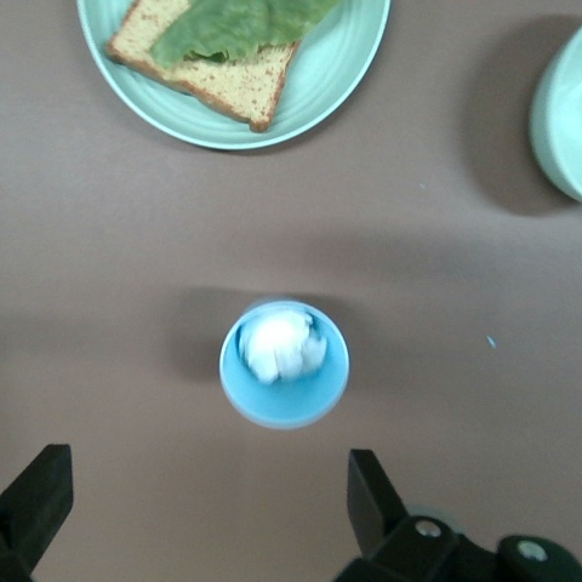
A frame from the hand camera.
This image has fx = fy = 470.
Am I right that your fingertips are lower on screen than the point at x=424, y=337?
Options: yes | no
yes
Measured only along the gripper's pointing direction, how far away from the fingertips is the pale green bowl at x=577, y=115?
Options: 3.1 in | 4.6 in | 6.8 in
6.8 in
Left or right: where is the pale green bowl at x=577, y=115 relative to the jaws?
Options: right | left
right
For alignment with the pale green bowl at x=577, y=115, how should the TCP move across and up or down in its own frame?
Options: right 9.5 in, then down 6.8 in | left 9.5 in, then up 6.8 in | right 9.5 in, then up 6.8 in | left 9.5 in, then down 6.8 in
right 9.5 in, then up 6.8 in
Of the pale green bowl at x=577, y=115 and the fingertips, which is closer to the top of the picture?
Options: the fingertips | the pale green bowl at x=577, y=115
the pale green bowl at x=577, y=115
